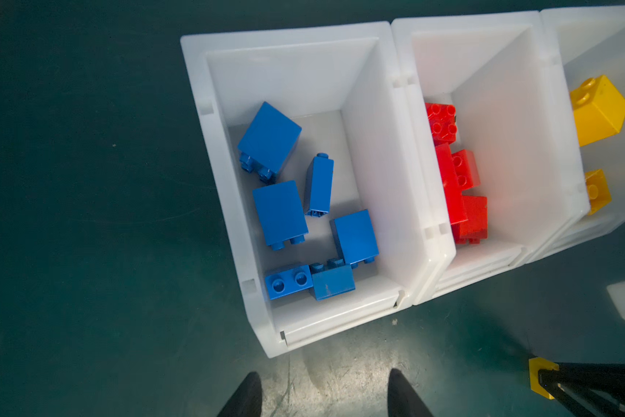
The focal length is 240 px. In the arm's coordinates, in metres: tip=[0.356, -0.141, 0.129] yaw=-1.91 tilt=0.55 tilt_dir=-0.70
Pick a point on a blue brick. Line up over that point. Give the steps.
Blue brick: pixel (353, 231)
Where the gripper would land: (297, 318)
Error right in the image ≈ 0.051 m
Error up in the image ≈ 0.058 m
Image right, in the arm's axes = (cos(yaw), sin(yaw)) = (cos(-1.91), sin(-1.91)) = (-0.333, -0.943)
Image up, in the arm's axes = (-sin(yaw), cos(yaw)) = (0.943, -0.333)
Move = error right × image right + error up × image up = 0.051 × (-0.333, -0.943) + 0.058 × (0.943, -0.333) = (0.038, -0.067) m
Goal = tip + move = (0.356, -0.141) + (0.038, -0.067) = (0.394, -0.208) m
Length of the move = √(0.038² + (-0.067)²) = 0.077 m
Lined up to begin with (within 0.02 m)? 0.077 ≥ 0.02, so no
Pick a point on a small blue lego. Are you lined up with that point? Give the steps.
Small blue lego: pixel (271, 137)
Where the gripper would land: (297, 318)
Error right in the image ≈ -0.019 m
Error up in the image ≈ 0.120 m
Image right, in the arm's axes = (cos(yaw), sin(yaw)) = (cos(-1.91), sin(-1.91)) = (-0.333, -0.943)
Image up, in the arm's axes = (-sin(yaw), cos(yaw)) = (0.943, -0.333)
Move = error right × image right + error up × image up = -0.019 × (-0.333, -0.943) + 0.120 × (0.943, -0.333) = (0.119, -0.022) m
Goal = tip + move = (0.356, -0.141) + (0.119, -0.022) = (0.475, -0.163) m
Length of the move = √(0.119² + (-0.022)²) = 0.121 m
Lined up (within 0.02 m)? 0.121 ≥ 0.02, so no
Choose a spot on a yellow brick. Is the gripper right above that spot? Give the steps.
Yellow brick: pixel (600, 106)
Where the gripper would land: (297, 318)
Error right in the image ≈ 0.255 m
Error up in the image ≈ 0.157 m
Image right, in the arm's axes = (cos(yaw), sin(yaw)) = (cos(-1.91), sin(-1.91)) = (-0.333, -0.943)
Image up, in the arm's axes = (-sin(yaw), cos(yaw)) = (0.943, -0.333)
Move = error right × image right + error up × image up = 0.255 × (-0.333, -0.943) + 0.157 × (0.943, -0.333) = (0.063, -0.293) m
Goal = tip + move = (0.356, -0.141) + (0.063, -0.293) = (0.419, -0.434) m
Length of the move = √(0.063² + (-0.293)²) = 0.300 m
Lined up (within 0.02 m)? 0.300 ≥ 0.02, so no
